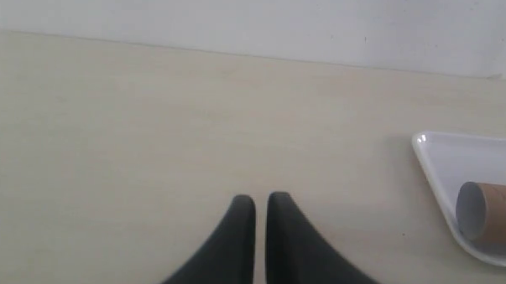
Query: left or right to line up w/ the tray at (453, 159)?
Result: right
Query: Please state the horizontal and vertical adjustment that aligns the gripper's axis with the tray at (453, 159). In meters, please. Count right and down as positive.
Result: (0.216, 0.122)
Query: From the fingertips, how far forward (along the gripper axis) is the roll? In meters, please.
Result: 0.192
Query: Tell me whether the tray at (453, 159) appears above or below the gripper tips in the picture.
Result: above
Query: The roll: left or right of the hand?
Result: right
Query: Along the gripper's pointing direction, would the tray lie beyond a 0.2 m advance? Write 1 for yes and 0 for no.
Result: 1
